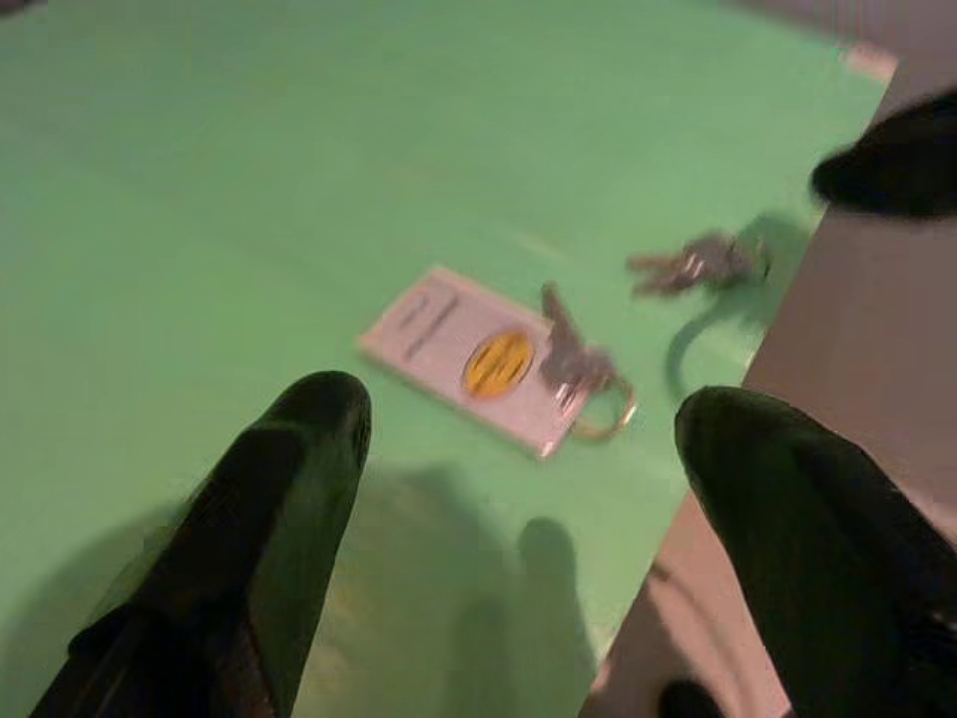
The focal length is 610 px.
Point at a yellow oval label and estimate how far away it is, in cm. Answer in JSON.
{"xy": [500, 362], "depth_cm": 22.3}
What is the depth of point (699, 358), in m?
0.24
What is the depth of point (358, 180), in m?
0.26
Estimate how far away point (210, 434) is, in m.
0.19
